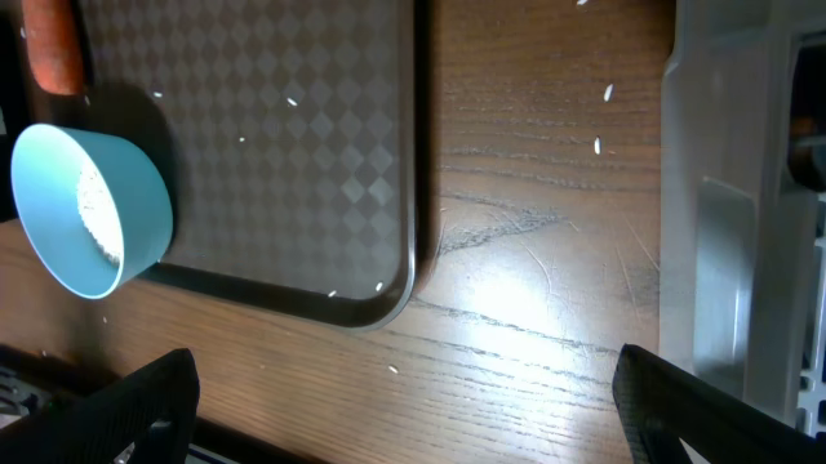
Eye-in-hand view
Vertically, in the tool's frame, how far is it from the tool tip's line to the dark brown tray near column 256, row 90 in meters? -> Offset is 0.044 meters up.
Sideways, where's the dark brown tray compared to the fingertips in meters? -> That's 0.091 meters to the left.
fingertips to the dark brown tray, forward component along the approach axis only in meters? -> Close to 0.184 meters.
